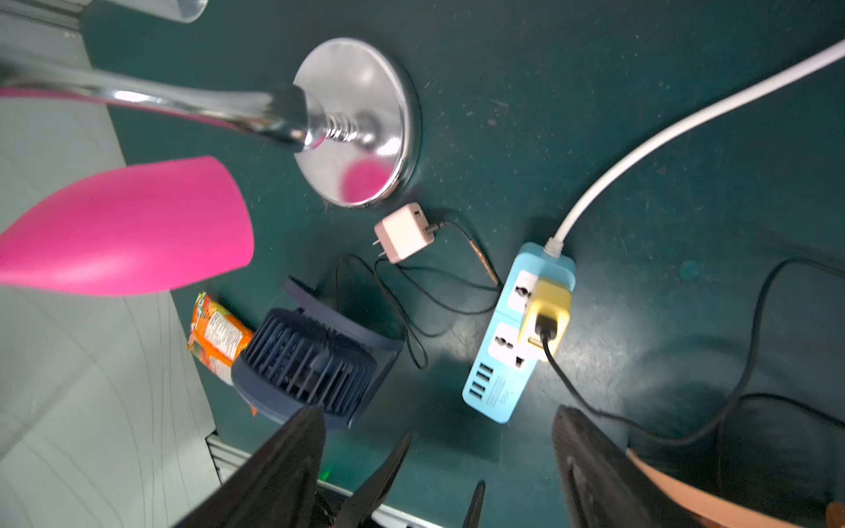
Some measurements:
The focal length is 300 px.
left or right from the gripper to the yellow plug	right
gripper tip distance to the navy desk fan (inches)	8.5
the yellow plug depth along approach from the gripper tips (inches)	4.1
